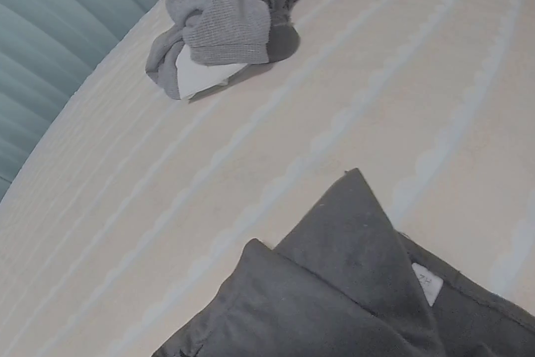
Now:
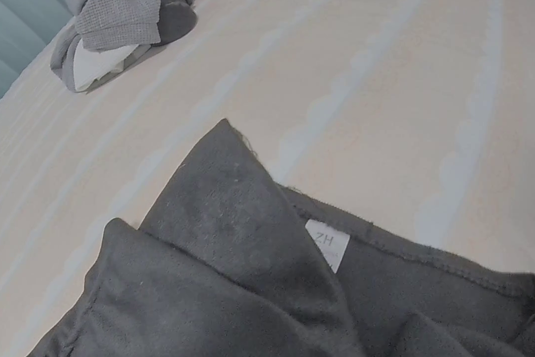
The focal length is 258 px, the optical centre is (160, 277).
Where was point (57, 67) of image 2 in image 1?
[152, 71]
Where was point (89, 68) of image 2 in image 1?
[196, 80]
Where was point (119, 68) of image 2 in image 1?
[225, 82]
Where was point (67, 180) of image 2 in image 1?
[183, 189]
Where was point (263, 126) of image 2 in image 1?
[379, 171]
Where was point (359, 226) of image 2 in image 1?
[450, 273]
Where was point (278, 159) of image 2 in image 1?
[391, 206]
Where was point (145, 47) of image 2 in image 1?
[253, 66]
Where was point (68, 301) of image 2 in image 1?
[195, 303]
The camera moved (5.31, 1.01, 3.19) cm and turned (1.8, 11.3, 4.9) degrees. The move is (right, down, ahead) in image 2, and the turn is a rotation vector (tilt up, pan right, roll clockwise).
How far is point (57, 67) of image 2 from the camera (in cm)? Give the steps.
Match in image 1: (152, 71)
Lens distortion: too large to triangulate
Estimated depth ≈ 31.8 cm
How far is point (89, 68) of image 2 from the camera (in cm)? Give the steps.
Match in image 1: (196, 80)
Lens distortion: too large to triangulate
Estimated depth ≈ 24.6 cm
